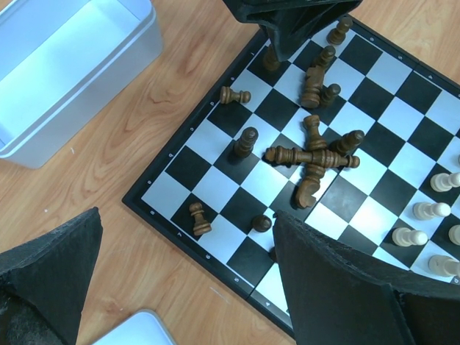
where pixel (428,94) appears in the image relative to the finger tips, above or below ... Above
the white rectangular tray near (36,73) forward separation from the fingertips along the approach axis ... 21.2 cm
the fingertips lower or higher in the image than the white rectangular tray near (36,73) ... Lower
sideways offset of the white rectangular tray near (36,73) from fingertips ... Left 16.0 cm
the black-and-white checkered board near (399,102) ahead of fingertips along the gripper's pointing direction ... 16.2 cm
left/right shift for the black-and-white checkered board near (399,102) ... Right 19.7 cm
